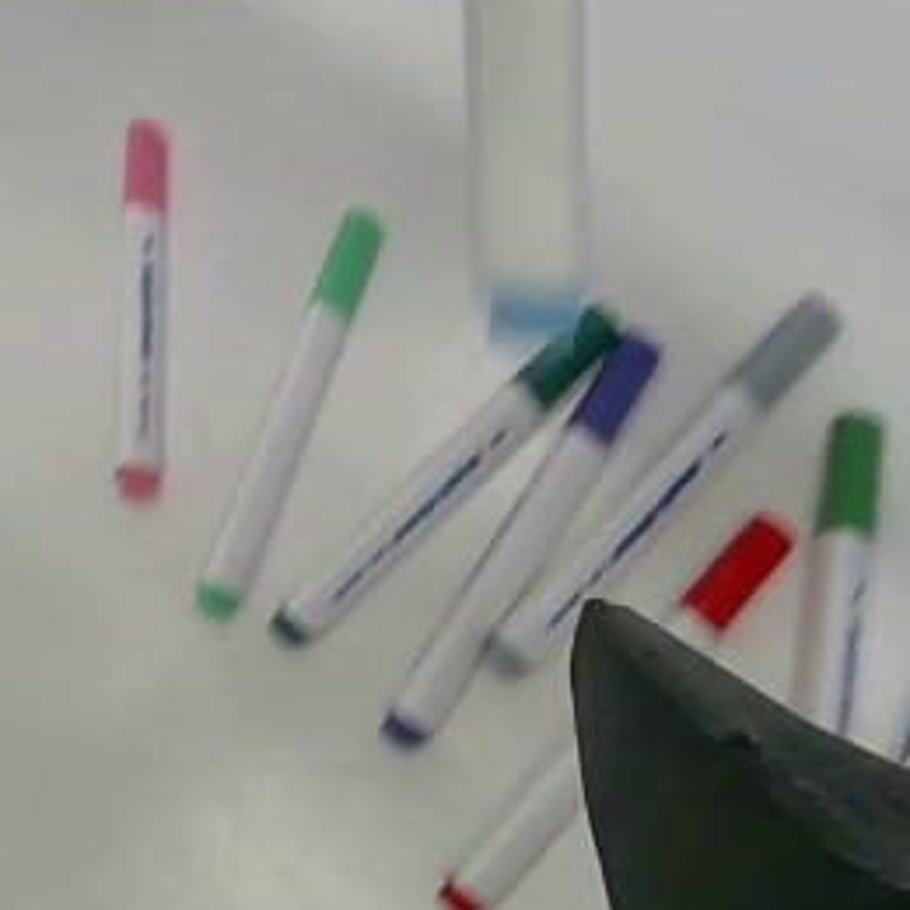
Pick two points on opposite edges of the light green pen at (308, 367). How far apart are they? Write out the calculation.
True span ≈ 12.3 cm
Edge pixels: (214, 613), (369, 212)
Apparent span = sqrt((369 - 214)^2 + (613 - 212)^2) = 430 px
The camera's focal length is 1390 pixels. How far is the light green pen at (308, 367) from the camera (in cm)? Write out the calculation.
Depth = focal length * true span / apparent span = 1390 * 12.3 / 430 = 39.8 cm
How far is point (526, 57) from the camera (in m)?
0.147
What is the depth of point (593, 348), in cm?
36.3
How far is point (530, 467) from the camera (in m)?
0.362
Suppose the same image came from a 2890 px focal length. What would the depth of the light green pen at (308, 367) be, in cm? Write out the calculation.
Depth = focal length * true span / apparent span = 2890 * 12.3 / 430 = 82.7 cm
